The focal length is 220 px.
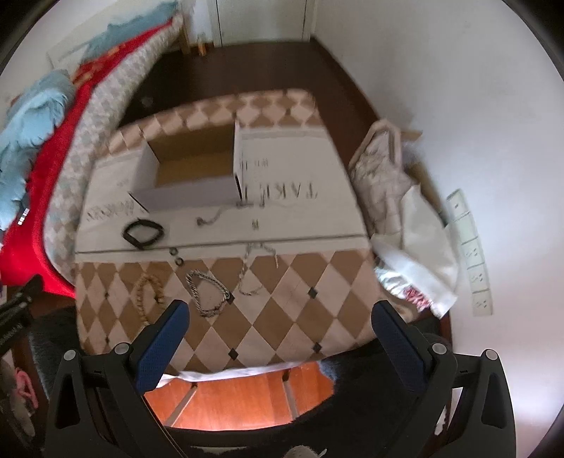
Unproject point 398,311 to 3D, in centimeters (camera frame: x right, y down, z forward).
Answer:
(21.1, 12.9, 33.4)

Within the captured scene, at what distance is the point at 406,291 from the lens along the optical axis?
0.62 m

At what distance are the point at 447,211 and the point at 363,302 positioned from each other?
632mm

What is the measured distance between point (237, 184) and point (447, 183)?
76.3 centimetres

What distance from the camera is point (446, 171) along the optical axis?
0.61 metres

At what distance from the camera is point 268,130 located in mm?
413

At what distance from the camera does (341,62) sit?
1.16 m

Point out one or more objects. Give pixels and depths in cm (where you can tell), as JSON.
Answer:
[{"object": "wooden bead bracelet", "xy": [150, 292]}, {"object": "black band", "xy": [143, 232]}, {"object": "thick silver chain", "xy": [208, 291]}, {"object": "thin silver chain", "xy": [243, 272]}, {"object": "orange-brown floor", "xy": [247, 398], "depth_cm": 61.4}, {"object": "brown-and-cream diamond cloth", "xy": [282, 299], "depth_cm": 30.7}]

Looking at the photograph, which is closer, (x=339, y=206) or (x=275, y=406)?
(x=339, y=206)

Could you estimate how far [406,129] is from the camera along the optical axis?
30.76 inches

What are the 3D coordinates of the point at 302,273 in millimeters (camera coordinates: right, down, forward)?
(33, 52, 321)

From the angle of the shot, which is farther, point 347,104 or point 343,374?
point 347,104

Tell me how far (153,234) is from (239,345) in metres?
0.23

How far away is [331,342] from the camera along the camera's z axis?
0.29m

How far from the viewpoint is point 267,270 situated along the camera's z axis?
32.1cm

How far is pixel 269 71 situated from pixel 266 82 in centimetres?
17.6

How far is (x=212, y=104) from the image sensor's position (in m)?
0.44

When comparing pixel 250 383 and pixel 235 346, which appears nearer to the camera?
pixel 235 346
